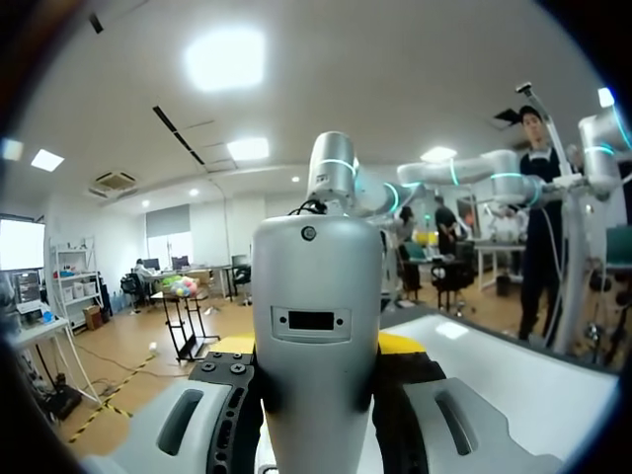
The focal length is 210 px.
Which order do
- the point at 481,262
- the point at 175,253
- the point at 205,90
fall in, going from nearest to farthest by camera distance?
1. the point at 205,90
2. the point at 481,262
3. the point at 175,253

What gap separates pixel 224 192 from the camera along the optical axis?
436.6 centimetres

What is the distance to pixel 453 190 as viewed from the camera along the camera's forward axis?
4.31 meters

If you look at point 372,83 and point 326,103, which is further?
point 326,103

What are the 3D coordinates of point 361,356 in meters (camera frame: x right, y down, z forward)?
(0.015, 0.042, 0.069)

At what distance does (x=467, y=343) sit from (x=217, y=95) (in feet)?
8.18

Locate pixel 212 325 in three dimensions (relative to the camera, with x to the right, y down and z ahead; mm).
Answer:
(-1620, 1213, 2671)

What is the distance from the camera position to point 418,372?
0.06 meters

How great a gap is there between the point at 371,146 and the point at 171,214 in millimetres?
4834

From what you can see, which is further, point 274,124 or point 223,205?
point 223,205

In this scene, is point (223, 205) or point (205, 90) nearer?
point (205, 90)

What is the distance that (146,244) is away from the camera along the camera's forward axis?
13.333 ft

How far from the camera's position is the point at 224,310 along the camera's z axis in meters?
3.46

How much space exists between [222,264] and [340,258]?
497.6 centimetres

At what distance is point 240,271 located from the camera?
4171 millimetres

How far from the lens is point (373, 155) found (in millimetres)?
3734

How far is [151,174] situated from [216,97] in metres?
2.28

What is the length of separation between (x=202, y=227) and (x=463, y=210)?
6296 mm

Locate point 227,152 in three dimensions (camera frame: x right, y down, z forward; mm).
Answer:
(-1467, -1448, 2832)

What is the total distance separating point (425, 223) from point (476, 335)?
4.40 metres

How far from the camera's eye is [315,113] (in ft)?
7.25

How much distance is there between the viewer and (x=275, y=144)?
2.92 m

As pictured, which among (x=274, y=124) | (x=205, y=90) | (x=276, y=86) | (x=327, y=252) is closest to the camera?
(x=327, y=252)
